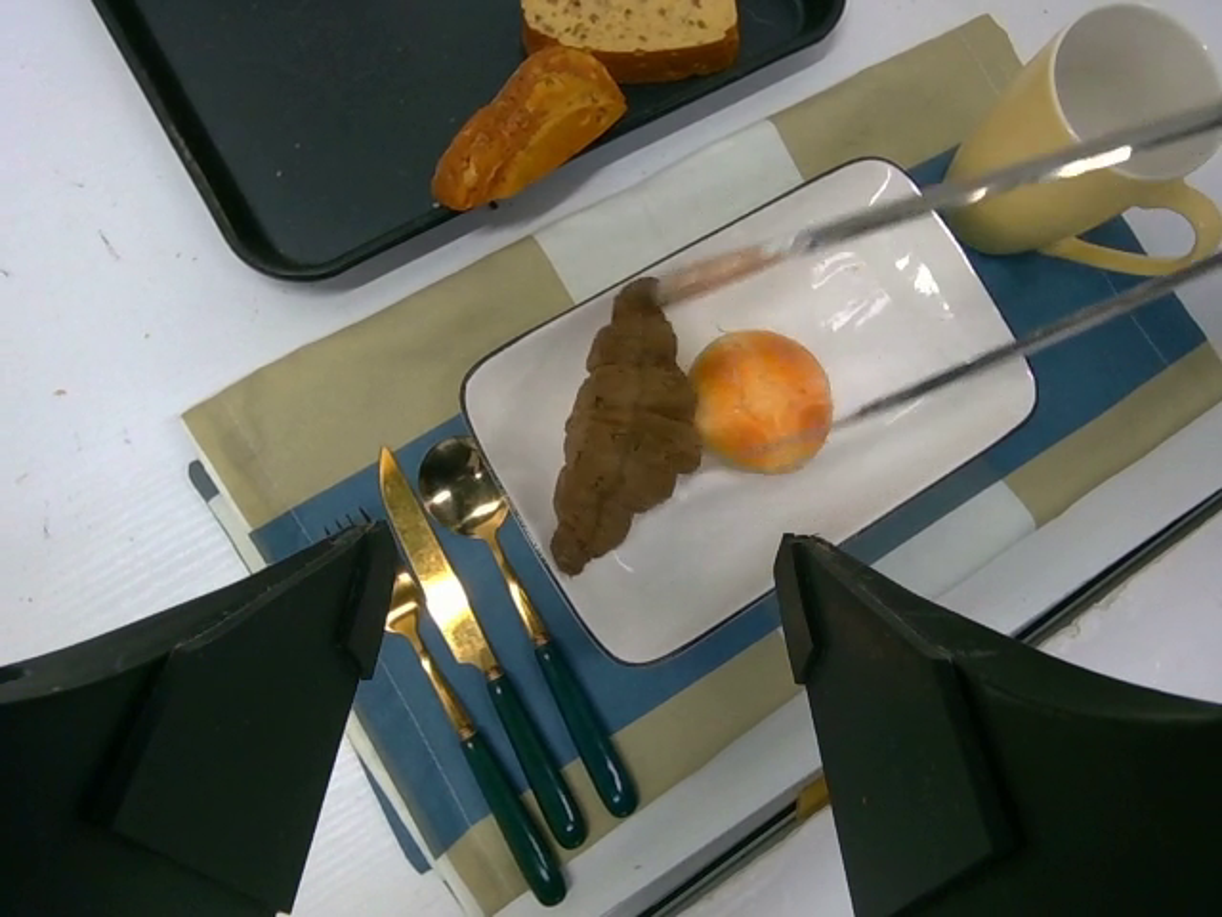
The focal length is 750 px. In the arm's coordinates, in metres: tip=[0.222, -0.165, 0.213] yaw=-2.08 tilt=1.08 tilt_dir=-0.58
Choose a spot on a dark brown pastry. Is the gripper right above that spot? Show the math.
Dark brown pastry: pixel (631, 430)
Going straight down, the gripper lands at: (542, 584)
Gap right in the picture ~ 0.028 m
Gap up in the picture ~ 0.056 m
Picture right, in the arm's axes = (cos(yaw), sin(yaw)) = (cos(-2.08), sin(-2.08)) = (-0.487, -0.873)
Picture up, in the arm's axes = (-sin(yaw), cos(yaw)) = (0.873, -0.487)
Move = gap right * picture right + gap up * picture up = 0.028 * (-0.487, -0.873) + 0.056 * (0.873, -0.487) = (0.035, -0.052) m
Goal = tip + move = (0.222, -0.165) + (0.035, -0.052) = (0.257, -0.217) m
Length of the move = sqrt(0.035**2 + (-0.052)**2) = 0.063 m
Lined up (within 0.02 m)? 0.063 >= 0.02, so no
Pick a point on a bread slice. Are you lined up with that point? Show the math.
Bread slice: pixel (646, 39)
Going straight down, the gripper lands at: (542, 584)
Gap right in the picture ~ 0.042 m
Gap up in the picture ~ 0.267 m
Picture right, in the arm's axes = (cos(yaw), sin(yaw)) = (cos(-2.08), sin(-2.08)) = (-0.487, -0.873)
Picture up, in the arm's axes = (-sin(yaw), cos(yaw)) = (0.873, -0.487)
Move = gap right * picture right + gap up * picture up = 0.042 * (-0.487, -0.873) + 0.267 * (0.873, -0.487) = (0.213, -0.167) m
Goal = tip + move = (0.222, -0.165) + (0.213, -0.167) = (0.435, -0.332) m
Length of the move = sqrt(0.213**2 + (-0.167)**2) = 0.271 m
Lined up (within 0.02 m)? 0.271 >= 0.02, so no
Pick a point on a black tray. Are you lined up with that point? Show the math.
Black tray: pixel (312, 113)
Going straight down, the gripper lands at: (542, 584)
Gap right in the picture ~ -0.120 m
Gap up in the picture ~ 0.225 m
Picture right, in the arm's axes = (cos(yaw), sin(yaw)) = (cos(-2.08), sin(-2.08)) = (-0.487, -0.873)
Picture up, in the arm's axes = (-sin(yaw), cos(yaw)) = (0.873, -0.487)
Move = gap right * picture right + gap up * picture up = -0.120 * (-0.487, -0.873) + 0.225 * (0.873, -0.487) = (0.255, -0.005) m
Goal = tip + move = (0.222, -0.165) + (0.255, -0.005) = (0.477, -0.170) m
Length of the move = sqrt(0.255**2 + (-0.005)**2) = 0.255 m
Lined up (within 0.02 m)? 0.255 >= 0.02, so no
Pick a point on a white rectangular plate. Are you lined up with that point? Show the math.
White rectangular plate: pixel (888, 306)
Going straight down, the gripper lands at: (542, 584)
Gap right in the picture ~ 0.166 m
Gap up in the picture ~ 0.137 m
Picture right, in the arm's axes = (cos(yaw), sin(yaw)) = (cos(-2.08), sin(-2.08)) = (-0.487, -0.873)
Picture up, in the arm's axes = (-sin(yaw), cos(yaw)) = (0.873, -0.487)
Move = gap right * picture right + gap up * picture up = 0.166 * (-0.487, -0.873) + 0.137 * (0.873, -0.487) = (0.039, -0.212) m
Goal = tip + move = (0.222, -0.165) + (0.039, -0.212) = (0.261, -0.377) m
Length of the move = sqrt(0.039**2 + (-0.212)**2) = 0.216 m
Lined up (within 0.02 m)? 0.216 >= 0.02, so no
